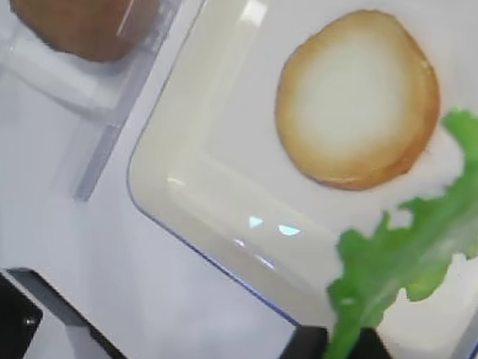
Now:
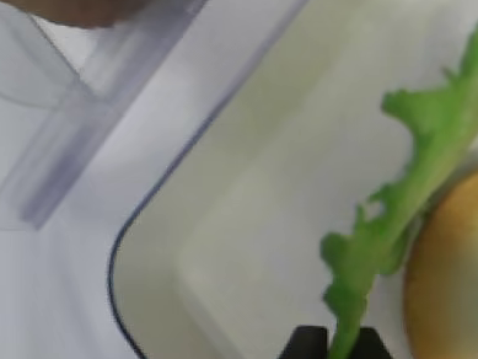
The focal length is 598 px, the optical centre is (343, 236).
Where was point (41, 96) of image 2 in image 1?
[79, 126]
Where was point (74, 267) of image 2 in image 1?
[106, 213]
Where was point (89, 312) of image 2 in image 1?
[118, 235]
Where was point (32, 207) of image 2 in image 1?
[81, 186]
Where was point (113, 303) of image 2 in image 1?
[128, 197]
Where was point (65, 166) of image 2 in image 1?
[96, 158]
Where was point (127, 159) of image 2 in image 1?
[131, 139]
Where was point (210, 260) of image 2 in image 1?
[182, 170]
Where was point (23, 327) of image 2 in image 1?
[79, 264]
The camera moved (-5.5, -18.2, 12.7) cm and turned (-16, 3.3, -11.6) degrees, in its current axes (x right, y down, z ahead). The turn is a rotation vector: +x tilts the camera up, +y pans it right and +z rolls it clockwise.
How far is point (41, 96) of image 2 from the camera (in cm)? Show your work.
In image 1: (79, 126)
Lens distortion: small
With the camera's turn undone = (79, 126) rotated by (16, -3.3, 11.6) degrees = (54, -131)
Parallax in y = -131 − 96 = -227 px
Pixels from centre = -131 − 236 = -367 px
Depth = (focal length × move down − pixels from centre × move ahead) / parallax = (598 × (-18.2) − (-367) × 12.7) / (-227) = (-10883.6 − (-4660.9)) / (-227) = -6222.7 / (-227) = 27.4 cm
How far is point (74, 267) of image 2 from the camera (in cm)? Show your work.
In image 1: (106, 213)
Lens distortion: small
With the camera's turn undone = (106, 213) rotated by (16, -3.3, 11.6) degrees = (77, -19)
Parallax in y = -19 − 267 = -286 px
Pixels from centre = -19 − 236 = -255 px
Depth = (focal length × move down − pixels from centre × move ahead) / parallax = (598 × (-18.2) − (-255) × 12.7) / (-286) = (-10883.6 − (-3238.5)) / (-286) = -7645.1 / (-286) = 26.7 cm
